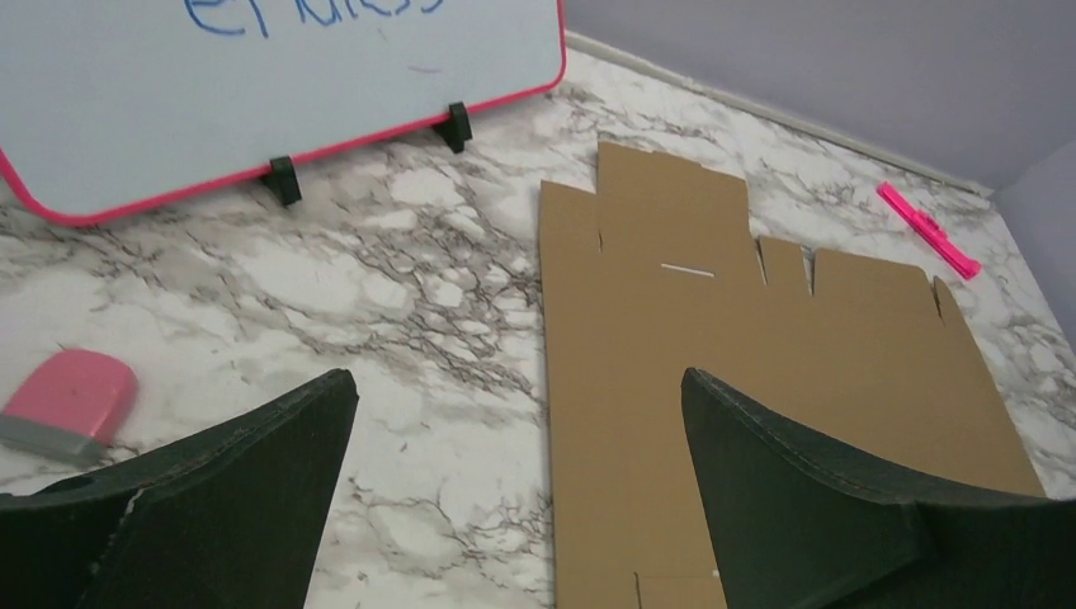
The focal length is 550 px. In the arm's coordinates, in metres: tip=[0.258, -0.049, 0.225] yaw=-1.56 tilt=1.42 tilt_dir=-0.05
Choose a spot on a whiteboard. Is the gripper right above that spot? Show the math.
Whiteboard: pixel (166, 91)
Spot straight below the gripper: (394, 519)
Offset right in the picture ≈ -0.172 m
Offset up in the picture ≈ 0.217 m
Picture right, in the arm's axes = (cos(yaw), sin(yaw)) = (cos(-1.56), sin(-1.56)) = (0.011, -1.000)
Picture up, in the arm's axes = (-sin(yaw), cos(yaw)) = (1.000, 0.011)
Move = offset right × picture right + offset up × picture up = -0.172 × (0.011, -1.000) + 0.217 × (1.000, 0.011) = (0.215, 0.174) m
New position = tip + move = (0.258, -0.049) + (0.215, 0.174) = (0.473, 0.125) m
Length of the move = √(0.215² + 0.174²) = 0.277 m
Lined up (within 0.02 m)? 0.277 ≥ 0.02, so no
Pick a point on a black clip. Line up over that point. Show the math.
Black clip: pixel (282, 180)
Spot straight below the gripper: (394, 519)
Offset right in the picture ≈ -0.106 m
Offset up in the picture ≈ 0.205 m
Picture right, in the arm's axes = (cos(yaw), sin(yaw)) = (cos(-1.56), sin(-1.56)) = (0.011, -1.000)
Picture up, in the arm's axes = (-sin(yaw), cos(yaw)) = (1.000, 0.011)
Move = offset right × picture right + offset up × picture up = -0.106 × (0.011, -1.000) + 0.205 × (1.000, 0.011) = (0.204, 0.108) m
New position = tip + move = (0.258, -0.049) + (0.204, 0.108) = (0.462, 0.059) m
Length of the move = √(0.204² + 0.108²) = 0.231 m
Lined up to begin with (within 0.02 m)? 0.231 ≥ 0.02, so no
